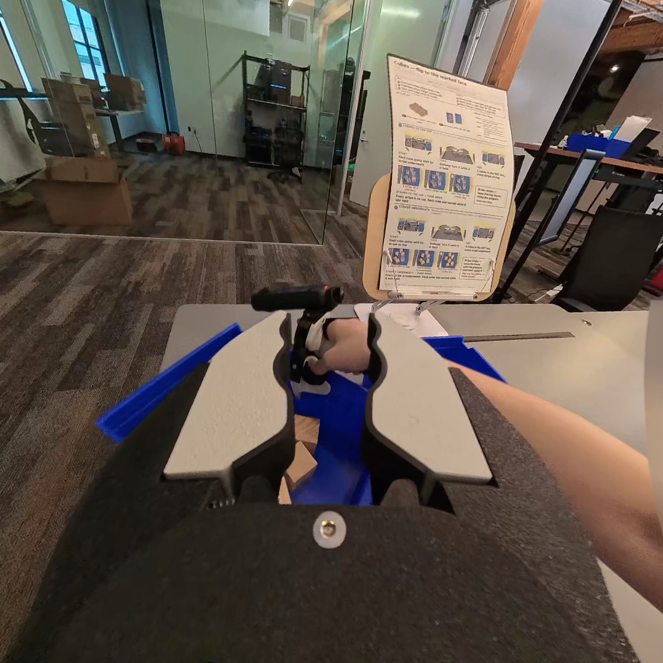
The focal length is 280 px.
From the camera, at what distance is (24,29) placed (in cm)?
344.9

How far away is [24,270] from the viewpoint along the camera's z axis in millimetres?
1908

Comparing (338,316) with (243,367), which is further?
(338,316)

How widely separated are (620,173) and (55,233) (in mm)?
4603

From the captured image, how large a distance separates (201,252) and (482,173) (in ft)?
8.057

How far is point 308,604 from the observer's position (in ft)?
0.135

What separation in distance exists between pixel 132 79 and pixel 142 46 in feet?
2.747

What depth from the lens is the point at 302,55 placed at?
491.4 cm

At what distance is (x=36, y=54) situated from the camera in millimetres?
3597

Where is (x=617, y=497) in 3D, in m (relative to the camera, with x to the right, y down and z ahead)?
(0.220, 0.127, 0.216)

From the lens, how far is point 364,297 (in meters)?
2.291

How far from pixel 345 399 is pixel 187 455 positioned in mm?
361

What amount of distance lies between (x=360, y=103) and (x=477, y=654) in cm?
496.0

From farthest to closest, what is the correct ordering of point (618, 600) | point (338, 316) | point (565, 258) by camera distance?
point (565, 258) > point (338, 316) > point (618, 600)

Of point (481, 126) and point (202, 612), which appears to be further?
point (481, 126)

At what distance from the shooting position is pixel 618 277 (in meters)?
1.393

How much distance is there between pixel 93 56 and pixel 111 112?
130.8 centimetres

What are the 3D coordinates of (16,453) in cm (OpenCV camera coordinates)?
(-113.5, 43.7, 101.9)

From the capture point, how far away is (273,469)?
7.2 centimetres

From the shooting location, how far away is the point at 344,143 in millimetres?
3855

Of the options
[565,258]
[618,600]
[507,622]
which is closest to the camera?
[507,622]

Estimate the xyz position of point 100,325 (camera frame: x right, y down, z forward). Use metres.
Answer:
(-1.309, -0.035, 1.602)

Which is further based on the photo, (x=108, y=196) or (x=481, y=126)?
(x=108, y=196)
